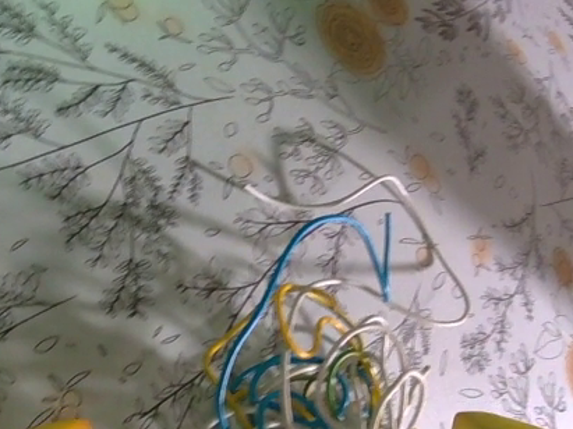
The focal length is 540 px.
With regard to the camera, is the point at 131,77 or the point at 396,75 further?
the point at 396,75

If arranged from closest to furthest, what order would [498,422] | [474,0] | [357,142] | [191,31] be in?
1. [498,422]
2. [191,31]
3. [357,142]
4. [474,0]

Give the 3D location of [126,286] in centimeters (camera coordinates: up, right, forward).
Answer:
(-2.1, -4.6, 15.3)

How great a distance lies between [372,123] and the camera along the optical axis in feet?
0.779

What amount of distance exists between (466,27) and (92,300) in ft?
0.847

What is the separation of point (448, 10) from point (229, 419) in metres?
0.251

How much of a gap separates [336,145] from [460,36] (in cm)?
13.1

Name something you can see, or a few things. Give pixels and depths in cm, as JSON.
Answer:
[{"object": "table", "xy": [21, 120], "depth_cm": 15.1}]

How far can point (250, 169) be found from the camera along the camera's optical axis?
0.630 ft

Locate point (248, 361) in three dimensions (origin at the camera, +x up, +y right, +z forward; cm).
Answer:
(-4.6, -1.2, 16.7)

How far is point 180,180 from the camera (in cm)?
17.4

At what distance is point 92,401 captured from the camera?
5.40 inches

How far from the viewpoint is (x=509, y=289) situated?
25.6cm

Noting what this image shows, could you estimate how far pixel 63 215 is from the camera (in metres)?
0.149

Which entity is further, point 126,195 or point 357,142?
point 357,142

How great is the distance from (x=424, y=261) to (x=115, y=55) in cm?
14.3

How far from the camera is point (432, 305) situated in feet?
0.729

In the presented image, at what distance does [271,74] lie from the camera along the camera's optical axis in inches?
8.38
